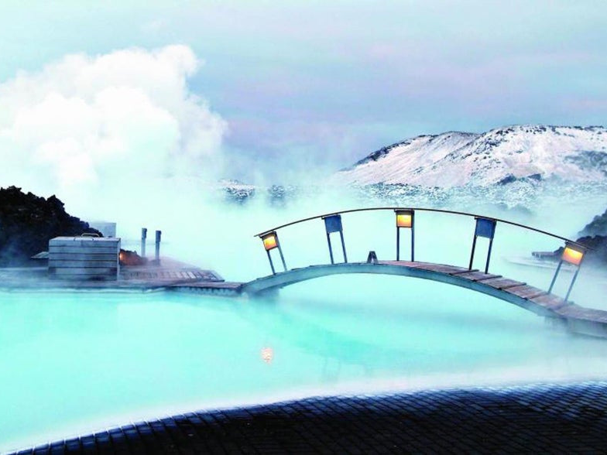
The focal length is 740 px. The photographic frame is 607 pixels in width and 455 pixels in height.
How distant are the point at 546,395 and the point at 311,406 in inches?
81.8

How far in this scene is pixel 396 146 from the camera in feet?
220

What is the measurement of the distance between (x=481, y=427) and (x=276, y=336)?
5.66 meters

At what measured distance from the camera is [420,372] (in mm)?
8268

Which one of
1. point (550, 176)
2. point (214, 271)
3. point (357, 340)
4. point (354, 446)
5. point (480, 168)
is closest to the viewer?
point (354, 446)

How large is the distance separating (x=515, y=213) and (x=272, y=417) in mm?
34880

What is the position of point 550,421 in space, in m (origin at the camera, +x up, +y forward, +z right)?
(-1.41, 5.35, 1.79)

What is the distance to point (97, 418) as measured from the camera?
6.28 metres

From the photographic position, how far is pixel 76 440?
479 cm

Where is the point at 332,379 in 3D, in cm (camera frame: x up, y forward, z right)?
(-164, 792, 31)

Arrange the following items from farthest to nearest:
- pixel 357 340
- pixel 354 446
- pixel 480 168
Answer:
1. pixel 480 168
2. pixel 357 340
3. pixel 354 446

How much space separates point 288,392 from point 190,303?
19.8 ft

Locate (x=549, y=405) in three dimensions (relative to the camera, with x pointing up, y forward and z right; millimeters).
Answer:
(-1421, 5899, 1966)

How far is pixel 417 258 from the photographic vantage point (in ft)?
80.1

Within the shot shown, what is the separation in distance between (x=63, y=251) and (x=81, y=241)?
1.27 feet

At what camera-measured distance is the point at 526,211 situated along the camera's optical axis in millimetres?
38499

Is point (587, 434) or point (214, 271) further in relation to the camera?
point (214, 271)

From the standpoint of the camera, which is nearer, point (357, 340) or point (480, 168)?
point (357, 340)

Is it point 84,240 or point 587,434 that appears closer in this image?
point 587,434

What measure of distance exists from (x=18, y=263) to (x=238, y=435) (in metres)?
13.7

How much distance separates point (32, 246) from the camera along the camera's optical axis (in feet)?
57.0

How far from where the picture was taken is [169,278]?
1467cm

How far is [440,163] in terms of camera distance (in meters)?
65.5
